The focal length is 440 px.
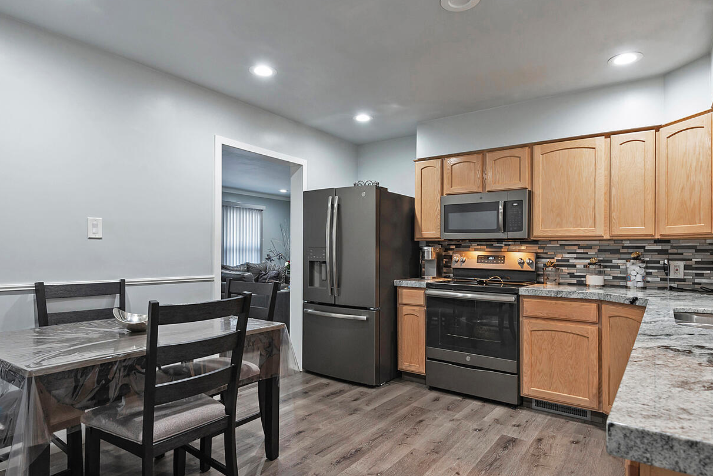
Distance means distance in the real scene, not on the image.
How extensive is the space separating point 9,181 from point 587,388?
3.77m

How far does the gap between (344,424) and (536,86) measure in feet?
9.32

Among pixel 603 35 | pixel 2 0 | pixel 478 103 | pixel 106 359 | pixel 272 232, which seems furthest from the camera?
pixel 272 232

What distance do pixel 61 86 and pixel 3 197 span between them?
735mm

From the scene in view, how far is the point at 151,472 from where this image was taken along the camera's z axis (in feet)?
5.00

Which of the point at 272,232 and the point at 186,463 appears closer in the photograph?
the point at 186,463

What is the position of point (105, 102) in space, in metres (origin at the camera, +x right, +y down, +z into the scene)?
(-1.60, -0.86, 2.75)

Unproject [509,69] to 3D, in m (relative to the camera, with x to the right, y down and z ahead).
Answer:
(1.05, -1.15, 3.11)

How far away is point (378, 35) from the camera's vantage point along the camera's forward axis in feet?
8.56

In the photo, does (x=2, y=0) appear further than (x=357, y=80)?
No

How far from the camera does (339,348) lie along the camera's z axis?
12.5 ft

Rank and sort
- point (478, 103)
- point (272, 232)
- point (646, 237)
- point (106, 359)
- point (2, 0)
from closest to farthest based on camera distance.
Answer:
point (106, 359), point (2, 0), point (646, 237), point (478, 103), point (272, 232)

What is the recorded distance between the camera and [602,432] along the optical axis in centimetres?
298

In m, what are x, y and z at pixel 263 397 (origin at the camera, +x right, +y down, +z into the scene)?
(-0.51, 0.87, 2.33)

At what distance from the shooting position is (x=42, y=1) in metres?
2.22

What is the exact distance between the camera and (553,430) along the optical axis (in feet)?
9.34

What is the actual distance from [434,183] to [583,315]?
1711mm

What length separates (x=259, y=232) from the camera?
32.0 feet

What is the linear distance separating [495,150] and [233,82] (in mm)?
2222

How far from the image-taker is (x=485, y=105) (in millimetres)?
3816

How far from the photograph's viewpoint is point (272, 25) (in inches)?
98.2

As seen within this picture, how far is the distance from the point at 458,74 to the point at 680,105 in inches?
58.1
